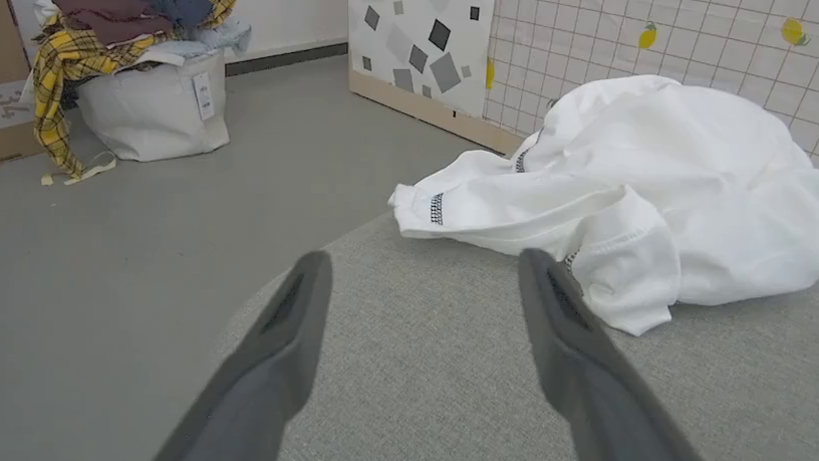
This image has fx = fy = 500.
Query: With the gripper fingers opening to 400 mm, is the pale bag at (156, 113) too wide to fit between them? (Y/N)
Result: N
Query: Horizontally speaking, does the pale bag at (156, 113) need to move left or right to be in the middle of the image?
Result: right
